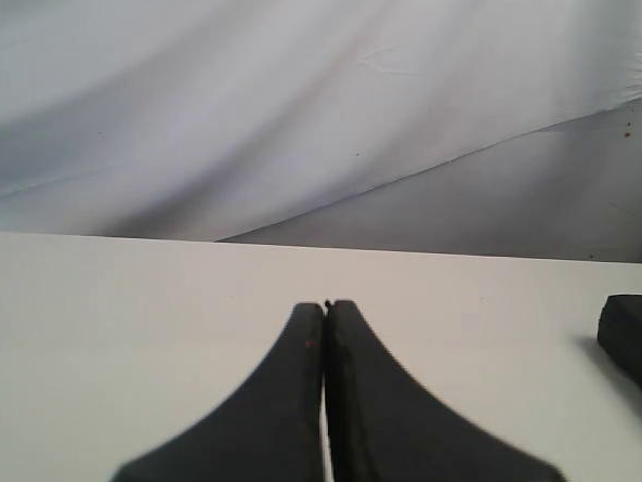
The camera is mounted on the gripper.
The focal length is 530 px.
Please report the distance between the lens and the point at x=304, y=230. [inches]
Around 39.4 in.
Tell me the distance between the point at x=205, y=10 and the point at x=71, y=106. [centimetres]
Around 26.7 cm.
